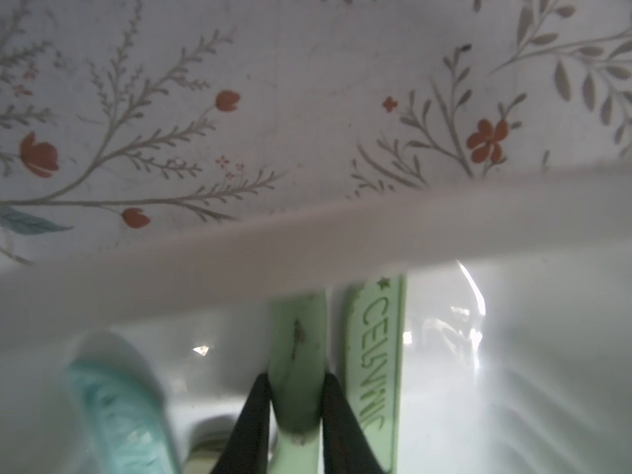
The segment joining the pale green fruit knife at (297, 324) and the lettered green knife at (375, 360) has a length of 1 inch.
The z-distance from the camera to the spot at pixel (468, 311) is 4 inches.
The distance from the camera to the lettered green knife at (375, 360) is 4 inches.
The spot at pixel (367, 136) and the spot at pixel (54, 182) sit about 4 inches from each other.
